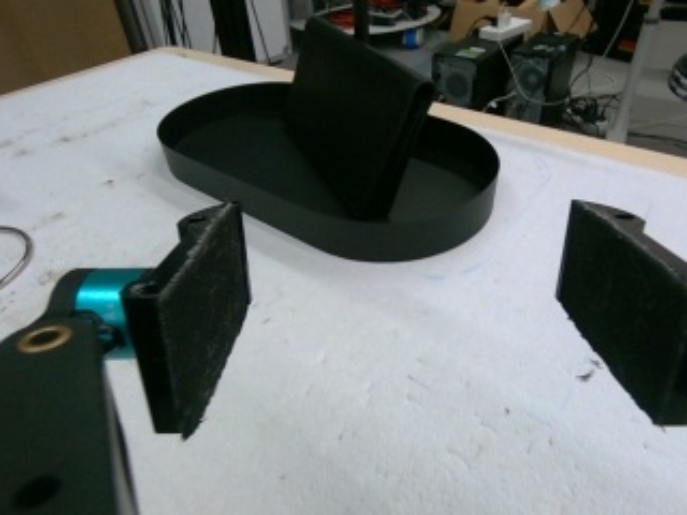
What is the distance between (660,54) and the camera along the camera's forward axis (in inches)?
57.57

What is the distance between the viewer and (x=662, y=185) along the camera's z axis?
0.327 metres

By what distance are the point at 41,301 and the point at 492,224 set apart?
0.281m

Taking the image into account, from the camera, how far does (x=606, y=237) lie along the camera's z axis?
0.093 meters

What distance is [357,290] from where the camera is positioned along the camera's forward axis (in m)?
0.268

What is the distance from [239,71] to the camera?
598mm

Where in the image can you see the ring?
[20, 265]

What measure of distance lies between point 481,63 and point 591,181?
1339mm

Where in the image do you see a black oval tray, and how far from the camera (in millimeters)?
(417, 234), 272 millimeters

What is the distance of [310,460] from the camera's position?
191mm

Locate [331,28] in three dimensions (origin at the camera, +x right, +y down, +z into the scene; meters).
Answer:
(-0.009, -0.177, 0.361)

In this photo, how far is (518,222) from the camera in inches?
12.08

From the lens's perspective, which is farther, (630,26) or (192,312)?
(630,26)

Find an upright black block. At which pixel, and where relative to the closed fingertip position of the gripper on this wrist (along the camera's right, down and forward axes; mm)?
(359, 119), offset (-3, -101, 207)

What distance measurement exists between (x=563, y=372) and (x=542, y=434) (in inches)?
1.42

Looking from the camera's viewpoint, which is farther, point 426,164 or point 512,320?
point 426,164

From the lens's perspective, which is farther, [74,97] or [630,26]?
[630,26]

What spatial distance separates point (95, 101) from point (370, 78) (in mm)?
385

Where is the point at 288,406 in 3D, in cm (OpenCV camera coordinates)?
(-2.4, 6.7, 21.2)

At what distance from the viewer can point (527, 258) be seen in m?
0.277
